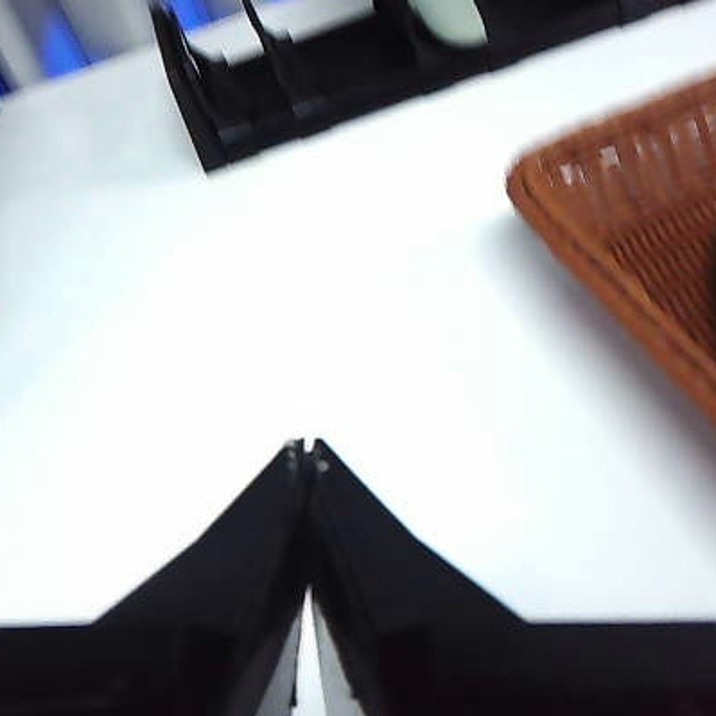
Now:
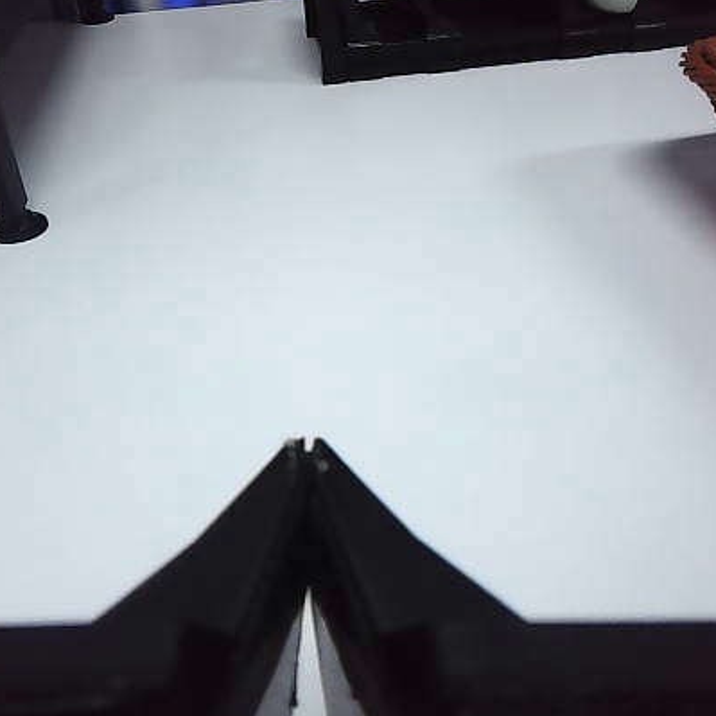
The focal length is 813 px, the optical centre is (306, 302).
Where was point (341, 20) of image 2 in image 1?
[207, 110]
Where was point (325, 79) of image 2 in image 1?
[205, 167]
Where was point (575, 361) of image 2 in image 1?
[441, 515]
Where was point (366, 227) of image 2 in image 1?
[258, 371]
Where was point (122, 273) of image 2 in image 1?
[49, 473]
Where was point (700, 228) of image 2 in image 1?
[550, 322]
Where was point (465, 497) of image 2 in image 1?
hidden
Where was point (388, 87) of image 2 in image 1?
[267, 166]
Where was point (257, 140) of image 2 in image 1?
[151, 268]
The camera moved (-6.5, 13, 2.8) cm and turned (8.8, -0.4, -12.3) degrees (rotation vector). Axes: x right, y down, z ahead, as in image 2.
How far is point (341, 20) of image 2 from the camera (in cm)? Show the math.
Match in image 1: (207, 110)
Lens distortion: small
Without the rotation = (207, 110) rotated by (-8.8, 0.4, 12.3) degrees = (244, 222)
Shift in y = 222 − 20 = 202 px
Pixels from centre = 222 − 302 = -80 px
Depth = (focal length × move down − pixels from centre × move ahead) / shift = (813 × 13 − (-80) × 2.8) / 202 = (10569 − (-224)) / 202 = 10793 / 202 = 53.4 cm
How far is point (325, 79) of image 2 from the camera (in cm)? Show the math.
Match in image 1: (205, 167)
Lens distortion: small
Without the rotation = (205, 167) rotated by (-8.8, 0.4, 12.3) degrees = (230, 275)
Shift in y = 275 − 79 = 196 px
Pixels from centre = 275 − 302 = -27 px
Depth = (focal length × move down − pixels from centre × move ahead) / shift = (813 × 13 − (-27) × 2.8) / 196 = (10569 − (-75.6)) / 196 = 10644.6 / 196 = 54.3 cm
